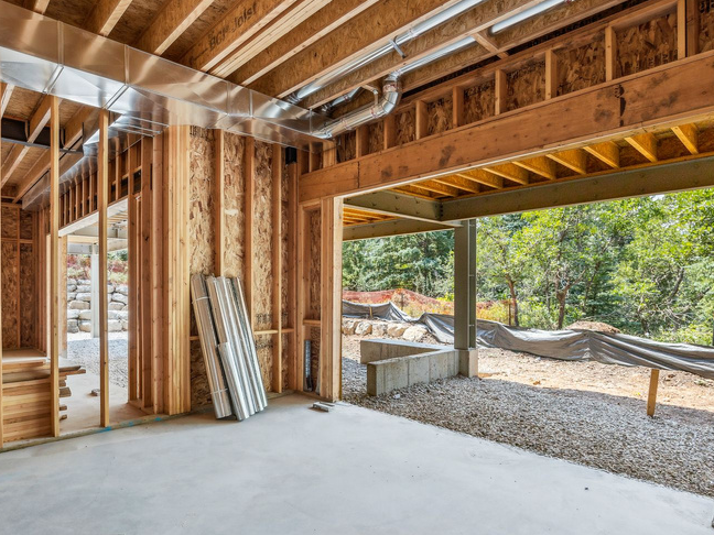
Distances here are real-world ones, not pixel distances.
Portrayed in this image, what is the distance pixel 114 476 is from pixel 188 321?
1.95 metres

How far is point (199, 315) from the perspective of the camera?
15.8 ft

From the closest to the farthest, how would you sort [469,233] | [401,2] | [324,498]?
[324,498], [401,2], [469,233]

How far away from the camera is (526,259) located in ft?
50.1

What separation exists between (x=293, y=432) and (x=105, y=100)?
351 centimetres

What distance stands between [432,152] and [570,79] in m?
1.25

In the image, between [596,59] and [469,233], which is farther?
[469,233]

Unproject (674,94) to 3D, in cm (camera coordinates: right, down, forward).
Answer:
(209, -114, 334)

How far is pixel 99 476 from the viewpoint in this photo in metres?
3.15

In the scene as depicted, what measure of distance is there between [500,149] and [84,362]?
7913 mm

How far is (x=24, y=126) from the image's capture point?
590 cm

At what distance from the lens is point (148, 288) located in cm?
510

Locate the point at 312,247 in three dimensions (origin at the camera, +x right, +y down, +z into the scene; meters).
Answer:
(-0.60, -0.24, 5.91)

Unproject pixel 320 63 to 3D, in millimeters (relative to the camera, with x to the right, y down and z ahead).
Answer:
(-359, -1837, 4291)

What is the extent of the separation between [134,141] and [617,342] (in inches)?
329

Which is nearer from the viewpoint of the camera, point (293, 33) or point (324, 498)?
point (324, 498)

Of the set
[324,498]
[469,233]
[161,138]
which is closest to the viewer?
[324,498]

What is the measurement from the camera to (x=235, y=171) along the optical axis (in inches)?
214

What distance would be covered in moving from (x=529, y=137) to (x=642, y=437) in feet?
10.6

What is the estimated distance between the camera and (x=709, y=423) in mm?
5489

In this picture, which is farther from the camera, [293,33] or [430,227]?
[430,227]

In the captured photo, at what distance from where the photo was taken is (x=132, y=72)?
3848mm

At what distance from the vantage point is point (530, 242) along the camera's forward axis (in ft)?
49.7
